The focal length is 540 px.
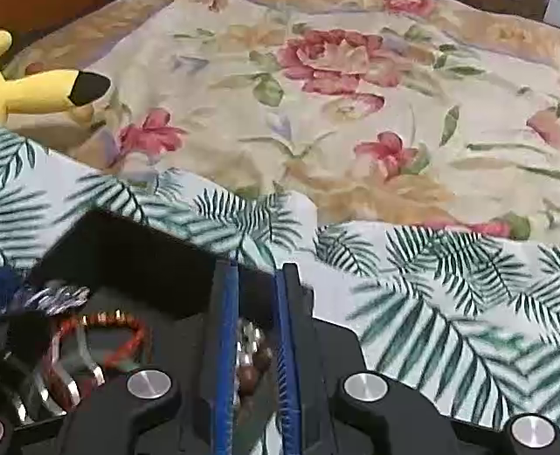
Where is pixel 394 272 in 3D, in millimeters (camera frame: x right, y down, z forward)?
(136, 56, 631)

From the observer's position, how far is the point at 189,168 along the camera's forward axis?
78.5 centimetres

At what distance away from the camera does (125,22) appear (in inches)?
42.93

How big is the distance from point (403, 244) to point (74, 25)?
2.799 feet

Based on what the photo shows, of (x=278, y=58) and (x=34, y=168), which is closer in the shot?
(x=34, y=168)

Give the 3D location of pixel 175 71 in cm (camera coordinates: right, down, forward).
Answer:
(-20.6, -30.5, 101.3)

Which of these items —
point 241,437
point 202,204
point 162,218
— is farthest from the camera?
point 202,204

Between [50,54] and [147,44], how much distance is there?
0.204 meters

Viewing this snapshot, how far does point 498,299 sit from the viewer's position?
0.573 m

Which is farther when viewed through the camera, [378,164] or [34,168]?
[378,164]

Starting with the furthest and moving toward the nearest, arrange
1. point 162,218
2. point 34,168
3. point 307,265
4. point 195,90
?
point 195,90 > point 34,168 > point 162,218 > point 307,265

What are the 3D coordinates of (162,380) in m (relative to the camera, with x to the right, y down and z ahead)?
(-0.019, 0.026, 0.085)

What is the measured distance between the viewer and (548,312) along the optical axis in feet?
1.733

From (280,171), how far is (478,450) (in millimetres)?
713

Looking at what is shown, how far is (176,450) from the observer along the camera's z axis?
76 mm

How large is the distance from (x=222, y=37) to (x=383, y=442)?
114.4 centimetres

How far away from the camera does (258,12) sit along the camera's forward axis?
3.964 feet

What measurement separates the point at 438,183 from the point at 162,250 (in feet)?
1.972

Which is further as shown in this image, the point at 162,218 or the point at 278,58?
the point at 278,58

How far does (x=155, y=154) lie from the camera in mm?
807

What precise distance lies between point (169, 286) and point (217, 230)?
0.067 m

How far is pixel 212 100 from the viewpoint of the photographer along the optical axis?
0.934 meters

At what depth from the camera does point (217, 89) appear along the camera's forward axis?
0.964m
